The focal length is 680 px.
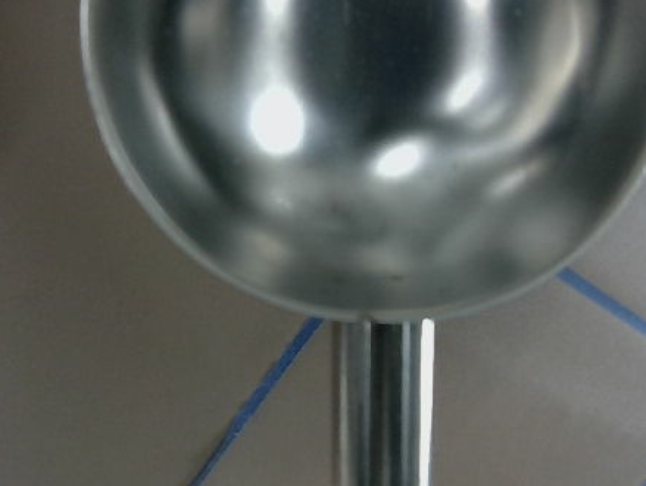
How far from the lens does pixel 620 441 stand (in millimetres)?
586

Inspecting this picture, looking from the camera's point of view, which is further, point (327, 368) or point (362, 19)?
point (327, 368)

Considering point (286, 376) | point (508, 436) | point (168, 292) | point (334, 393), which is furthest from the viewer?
point (508, 436)

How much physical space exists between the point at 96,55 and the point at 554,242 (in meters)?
0.092

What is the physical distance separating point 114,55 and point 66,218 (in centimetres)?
23.1

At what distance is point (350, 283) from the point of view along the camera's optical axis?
119 mm

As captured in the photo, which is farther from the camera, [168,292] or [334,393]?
[168,292]

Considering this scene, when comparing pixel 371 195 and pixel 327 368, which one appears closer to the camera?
pixel 371 195

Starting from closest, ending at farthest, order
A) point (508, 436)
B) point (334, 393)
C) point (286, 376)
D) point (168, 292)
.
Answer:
point (334, 393) < point (168, 292) < point (286, 376) < point (508, 436)

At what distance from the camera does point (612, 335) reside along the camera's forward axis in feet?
1.705

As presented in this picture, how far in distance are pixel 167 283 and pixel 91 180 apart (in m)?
0.072

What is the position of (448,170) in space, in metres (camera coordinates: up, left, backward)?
(0.013, -0.023, -0.125)

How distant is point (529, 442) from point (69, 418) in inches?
13.64

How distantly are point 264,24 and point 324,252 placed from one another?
0.143ft

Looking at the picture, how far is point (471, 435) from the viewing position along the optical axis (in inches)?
20.35

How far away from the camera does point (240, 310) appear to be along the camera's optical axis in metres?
0.397

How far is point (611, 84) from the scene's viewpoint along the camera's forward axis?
12.8 cm

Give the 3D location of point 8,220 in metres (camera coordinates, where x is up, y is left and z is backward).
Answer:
(0.011, 0.153, -0.328)

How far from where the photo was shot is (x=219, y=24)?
12.5 cm

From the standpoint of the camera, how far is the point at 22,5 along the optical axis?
0.944 ft

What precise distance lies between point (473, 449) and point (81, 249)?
33.4cm

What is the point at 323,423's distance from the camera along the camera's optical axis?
1.511ft

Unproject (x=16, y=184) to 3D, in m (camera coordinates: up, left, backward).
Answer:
(0.028, 0.146, -0.322)
